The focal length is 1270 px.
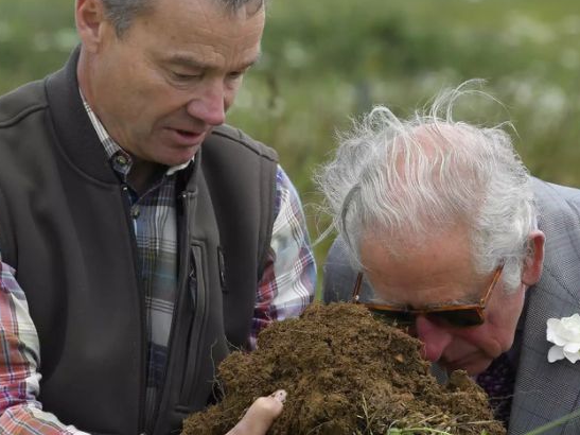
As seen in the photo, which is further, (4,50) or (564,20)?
(564,20)

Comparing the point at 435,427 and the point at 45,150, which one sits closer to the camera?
the point at 435,427

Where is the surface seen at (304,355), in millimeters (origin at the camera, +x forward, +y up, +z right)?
(2470, -269, 29)

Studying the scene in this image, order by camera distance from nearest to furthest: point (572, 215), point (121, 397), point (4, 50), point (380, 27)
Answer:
point (121, 397), point (572, 215), point (4, 50), point (380, 27)

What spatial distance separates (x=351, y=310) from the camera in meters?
2.62

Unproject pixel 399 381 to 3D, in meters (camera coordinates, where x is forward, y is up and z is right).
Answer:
(2.48, -0.32, 0.21)

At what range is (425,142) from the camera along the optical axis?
300cm

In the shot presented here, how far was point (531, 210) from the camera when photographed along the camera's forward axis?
10.0 ft

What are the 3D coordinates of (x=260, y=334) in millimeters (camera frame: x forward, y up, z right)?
(2674, -247, -63)

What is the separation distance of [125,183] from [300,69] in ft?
34.6

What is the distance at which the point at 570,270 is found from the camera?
10.4 ft

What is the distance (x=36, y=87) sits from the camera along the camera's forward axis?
9.64 feet

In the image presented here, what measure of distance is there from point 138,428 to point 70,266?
397 mm

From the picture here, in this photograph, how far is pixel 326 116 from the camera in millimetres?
6598

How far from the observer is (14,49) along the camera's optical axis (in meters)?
14.0

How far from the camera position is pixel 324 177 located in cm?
321

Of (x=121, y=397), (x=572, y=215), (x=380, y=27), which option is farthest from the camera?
(x=380, y=27)

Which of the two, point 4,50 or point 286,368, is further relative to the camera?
point 4,50

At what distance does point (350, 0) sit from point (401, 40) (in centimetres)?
497

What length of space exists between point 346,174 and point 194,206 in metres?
0.41

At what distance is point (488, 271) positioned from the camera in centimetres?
293

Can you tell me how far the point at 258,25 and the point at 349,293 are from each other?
2.75 ft

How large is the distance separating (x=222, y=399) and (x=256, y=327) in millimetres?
439
